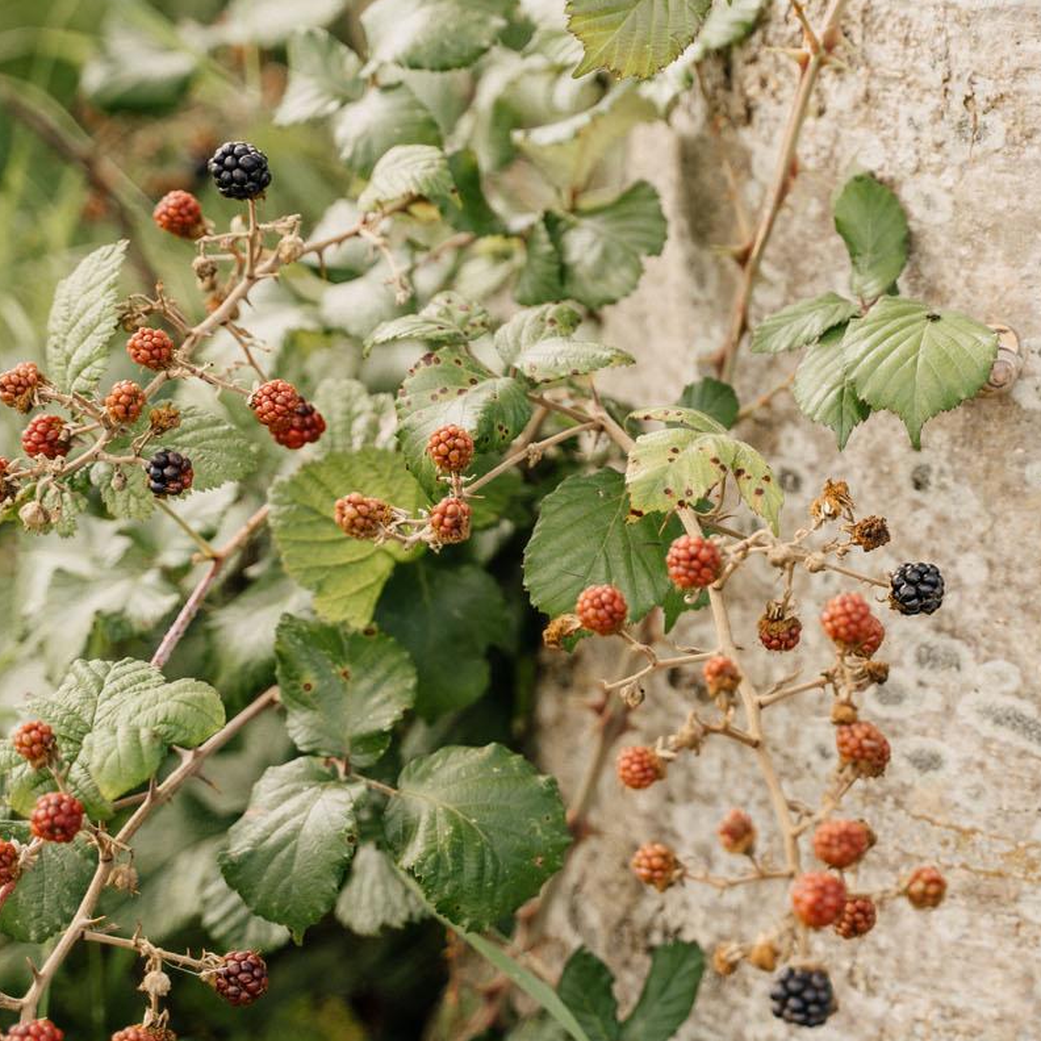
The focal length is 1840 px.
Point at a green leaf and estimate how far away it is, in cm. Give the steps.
Location: (476, 831)
Edge pixels: (414, 761), (534, 894)
Apparent size = sqrt((534 - 414)^2 + (894 - 761)^2) = 179 px
Actual size ≈ 4.3 cm
Distance from the camera = focal length * actual size / apparent size = 1840 * 4.3 / 179 = 44.2 cm
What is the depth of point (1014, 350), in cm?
44.8
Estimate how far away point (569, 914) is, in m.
0.550
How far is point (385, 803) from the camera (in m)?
0.463
